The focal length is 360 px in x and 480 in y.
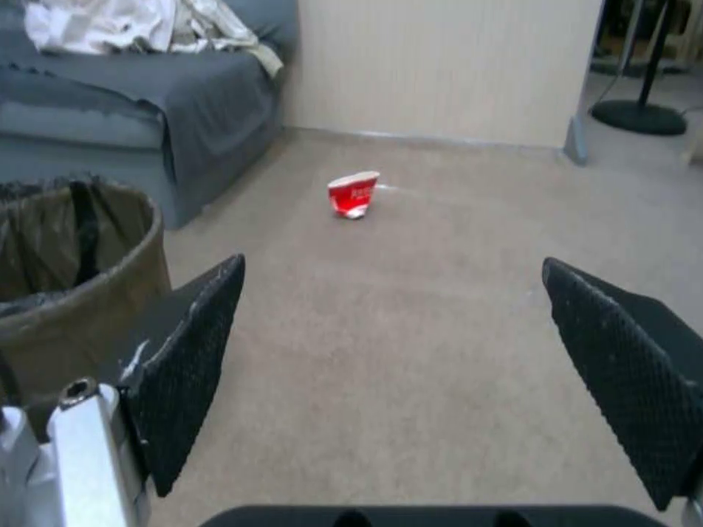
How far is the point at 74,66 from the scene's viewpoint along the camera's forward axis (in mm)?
881

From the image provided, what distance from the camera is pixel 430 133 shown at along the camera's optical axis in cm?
148.4

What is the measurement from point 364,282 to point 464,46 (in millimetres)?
933

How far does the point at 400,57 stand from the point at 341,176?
47.6cm

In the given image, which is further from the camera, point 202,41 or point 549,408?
point 202,41

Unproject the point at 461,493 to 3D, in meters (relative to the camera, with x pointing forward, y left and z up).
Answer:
(0.462, -0.142, -0.223)

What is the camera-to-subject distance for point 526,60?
52.46 inches

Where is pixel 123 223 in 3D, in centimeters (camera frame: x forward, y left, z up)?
(50.7, 32.1, 4.2)

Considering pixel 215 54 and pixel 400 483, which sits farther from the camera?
pixel 215 54

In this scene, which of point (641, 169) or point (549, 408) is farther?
point (641, 169)

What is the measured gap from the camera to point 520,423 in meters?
0.541

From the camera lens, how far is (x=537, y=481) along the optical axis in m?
0.476

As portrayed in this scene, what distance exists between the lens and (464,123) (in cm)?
144.9

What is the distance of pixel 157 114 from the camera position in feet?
2.594

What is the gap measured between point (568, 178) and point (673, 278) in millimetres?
469

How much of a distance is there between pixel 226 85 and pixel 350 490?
2.903 ft

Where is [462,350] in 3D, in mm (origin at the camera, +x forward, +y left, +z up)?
(647, -199, -119)

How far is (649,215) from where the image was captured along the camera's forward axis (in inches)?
41.42

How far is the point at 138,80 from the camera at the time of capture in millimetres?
828

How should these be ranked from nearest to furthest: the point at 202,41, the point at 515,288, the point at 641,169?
the point at 515,288 → the point at 202,41 → the point at 641,169

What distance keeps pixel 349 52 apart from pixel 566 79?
32.10 inches

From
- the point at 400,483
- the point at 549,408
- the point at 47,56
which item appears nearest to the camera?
the point at 400,483

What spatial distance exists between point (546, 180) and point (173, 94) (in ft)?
3.723
